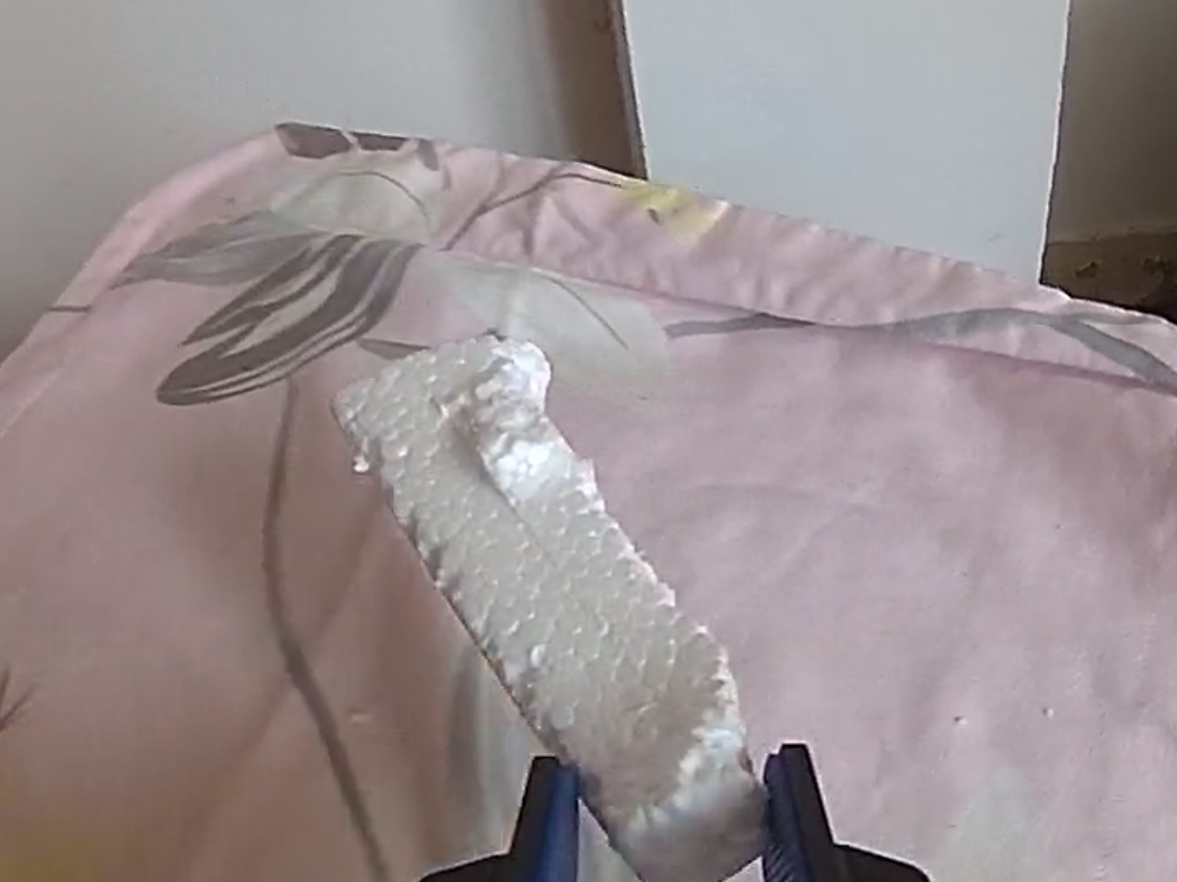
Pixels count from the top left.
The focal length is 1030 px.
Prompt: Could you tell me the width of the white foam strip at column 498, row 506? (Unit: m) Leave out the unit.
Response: 0.025

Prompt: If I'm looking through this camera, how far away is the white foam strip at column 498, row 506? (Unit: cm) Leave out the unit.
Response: 14.6

